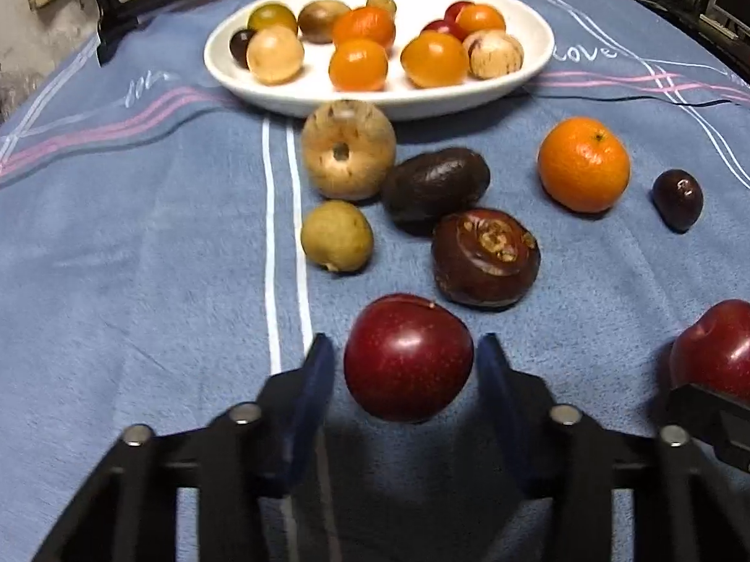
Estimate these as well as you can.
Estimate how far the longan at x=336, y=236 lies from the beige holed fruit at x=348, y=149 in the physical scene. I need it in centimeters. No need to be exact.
I get 4 centimeters.
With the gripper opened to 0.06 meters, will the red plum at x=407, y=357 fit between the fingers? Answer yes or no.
Yes
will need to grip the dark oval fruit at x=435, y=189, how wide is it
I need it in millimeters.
25 millimeters or so.
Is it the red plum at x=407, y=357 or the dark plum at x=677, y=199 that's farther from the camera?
That's the dark plum.
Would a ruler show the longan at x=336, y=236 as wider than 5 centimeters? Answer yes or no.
No
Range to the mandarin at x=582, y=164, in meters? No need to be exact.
Its depth is about 0.15 meters.
